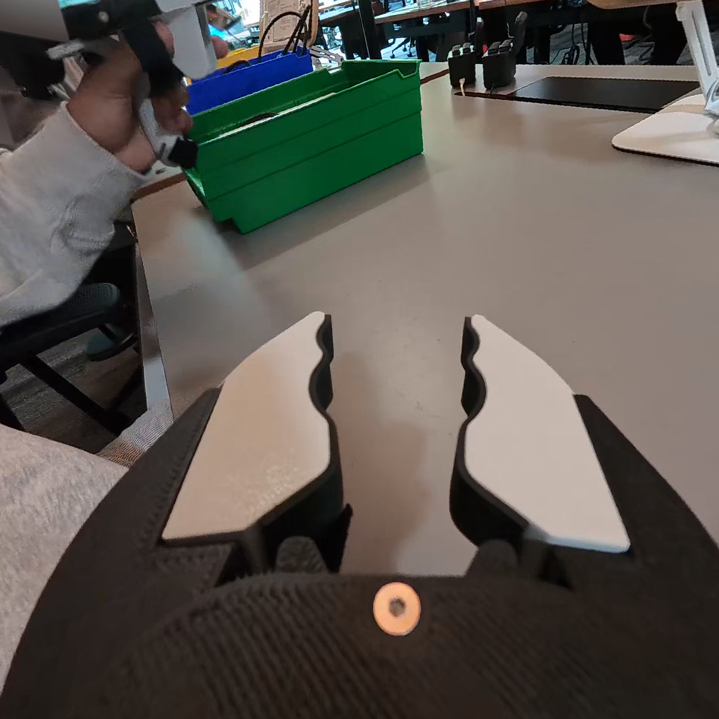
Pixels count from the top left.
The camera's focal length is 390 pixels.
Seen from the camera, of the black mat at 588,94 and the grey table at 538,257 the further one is the black mat.
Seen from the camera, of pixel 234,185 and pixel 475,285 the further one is pixel 234,185.
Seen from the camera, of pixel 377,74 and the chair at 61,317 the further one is pixel 377,74.
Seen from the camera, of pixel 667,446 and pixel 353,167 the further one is pixel 353,167.
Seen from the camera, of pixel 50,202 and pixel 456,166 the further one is pixel 456,166.
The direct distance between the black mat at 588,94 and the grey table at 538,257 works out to 16.1 inches.
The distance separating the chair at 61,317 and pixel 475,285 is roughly 15.0 inches.
